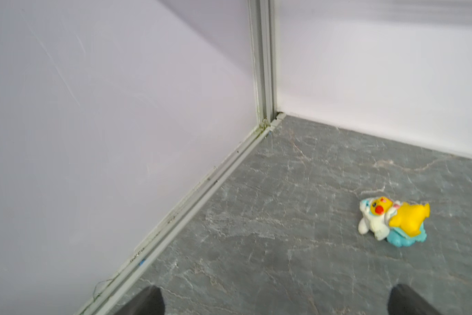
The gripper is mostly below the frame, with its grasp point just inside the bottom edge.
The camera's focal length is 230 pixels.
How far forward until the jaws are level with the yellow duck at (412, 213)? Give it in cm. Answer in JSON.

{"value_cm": 13}

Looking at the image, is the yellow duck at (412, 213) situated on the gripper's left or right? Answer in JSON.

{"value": "right"}

